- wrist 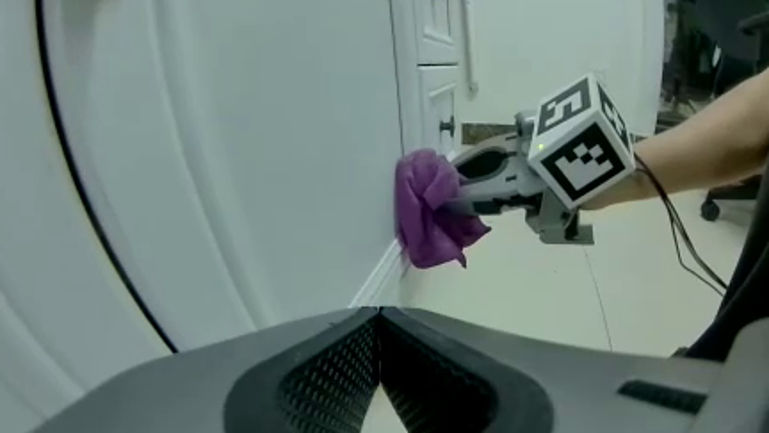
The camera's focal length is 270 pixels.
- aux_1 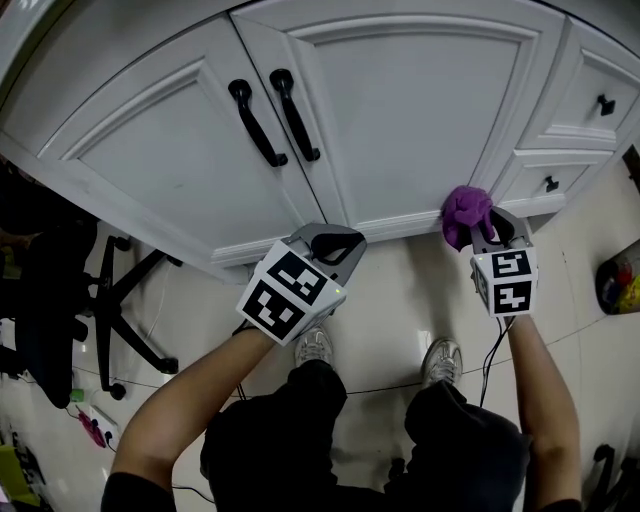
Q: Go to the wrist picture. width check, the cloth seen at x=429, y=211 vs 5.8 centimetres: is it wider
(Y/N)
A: Y
